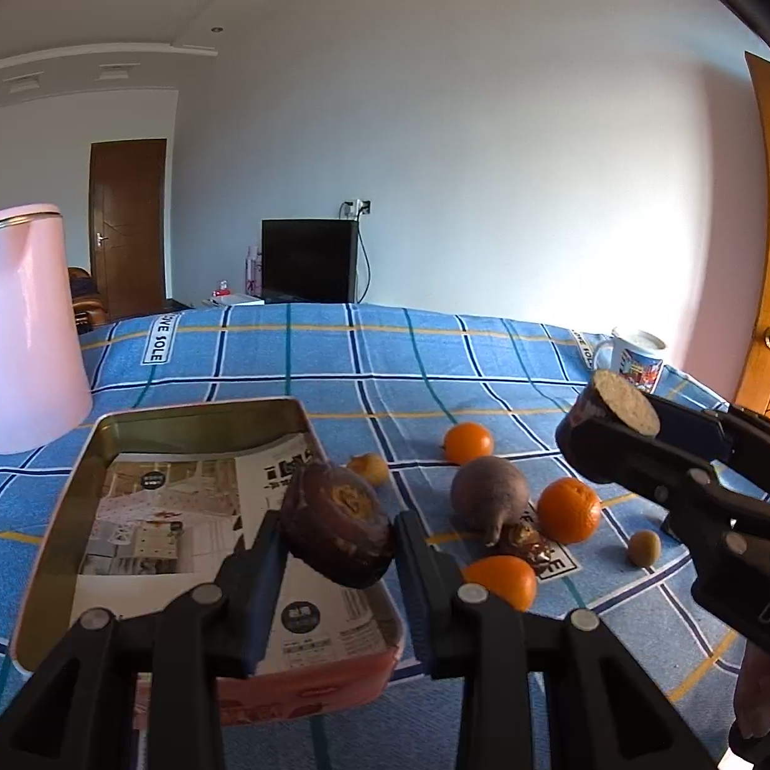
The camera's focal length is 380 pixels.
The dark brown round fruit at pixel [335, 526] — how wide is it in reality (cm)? 3.7 cm.
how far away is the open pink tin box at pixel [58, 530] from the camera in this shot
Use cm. 14.7 cm.
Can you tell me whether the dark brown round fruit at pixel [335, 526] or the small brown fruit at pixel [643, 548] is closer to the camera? The dark brown round fruit.
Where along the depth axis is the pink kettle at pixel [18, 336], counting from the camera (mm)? 230 mm.
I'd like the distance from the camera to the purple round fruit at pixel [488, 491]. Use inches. 8.1 in.
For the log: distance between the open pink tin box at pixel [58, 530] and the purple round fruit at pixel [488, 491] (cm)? 23.4 cm.
